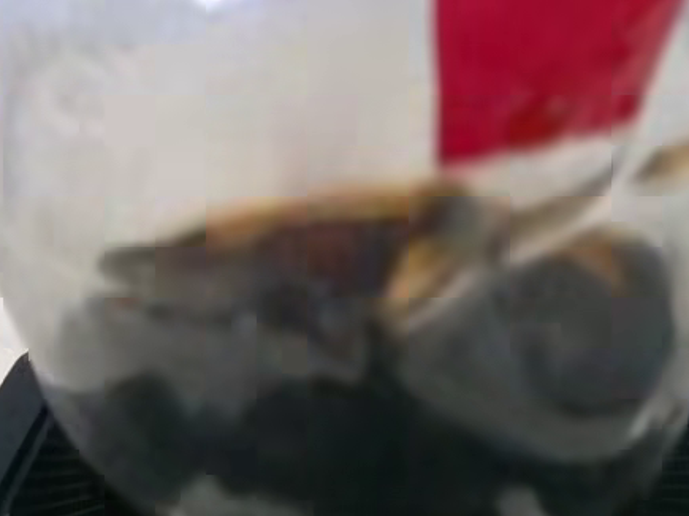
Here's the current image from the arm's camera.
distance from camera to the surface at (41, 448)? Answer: 2.5 inches.
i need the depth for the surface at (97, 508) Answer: 2.7 inches.
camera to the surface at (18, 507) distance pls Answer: 2.3 inches.
